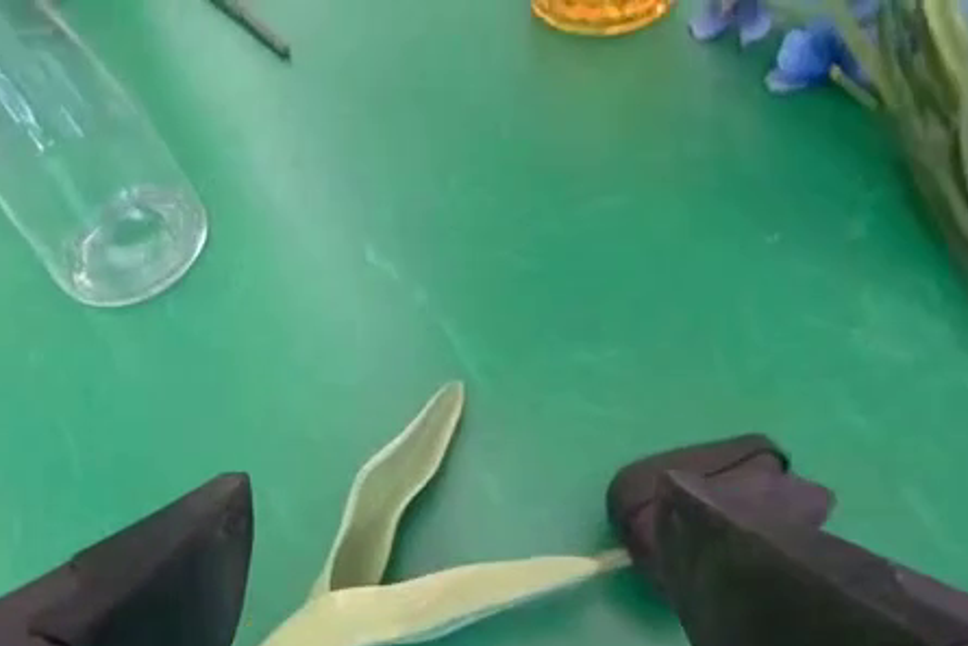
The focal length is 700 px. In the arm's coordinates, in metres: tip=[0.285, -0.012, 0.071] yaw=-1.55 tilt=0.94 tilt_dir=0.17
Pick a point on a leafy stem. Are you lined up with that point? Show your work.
Leafy stem: at (392, 588)
Spot straight below the gripper: (487, 601)
Error right in the picture ≈ -0.022 m
Error up in the picture ≈ 0.004 m
Picture right, in the arm's axes = (cos(yaw), sin(yaw)) = (cos(-1.55), sin(-1.55)) = (0.021, -1.000)
Picture up, in the arm's axes = (-sin(yaw), cos(yaw)) = (1.000, 0.021)
Move = error right * picture right + error up * picture up = -0.022 * (0.021, -1.000) + 0.004 * (1.000, 0.021) = (0.004, 0.022) m
New position = tip + move = (0.285, -0.012) + (0.004, 0.022) = (0.289, 0.010) m
Length of the move = sqrt(0.004^2 + 0.022^2) = 0.022 m
Lined up (within 0.02 m)? 0.022 >= 0.02, so no
